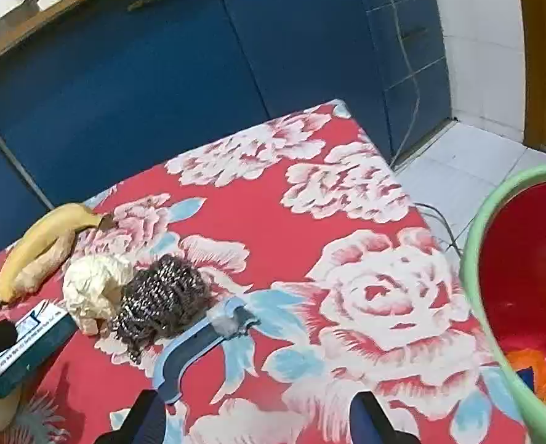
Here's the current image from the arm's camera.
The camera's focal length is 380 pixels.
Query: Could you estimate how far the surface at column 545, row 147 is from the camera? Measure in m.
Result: It's about 1.019 m away.
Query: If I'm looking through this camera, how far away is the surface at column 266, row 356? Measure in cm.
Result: Looks like 19.8 cm.
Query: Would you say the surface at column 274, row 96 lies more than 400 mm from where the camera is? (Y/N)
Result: Y.
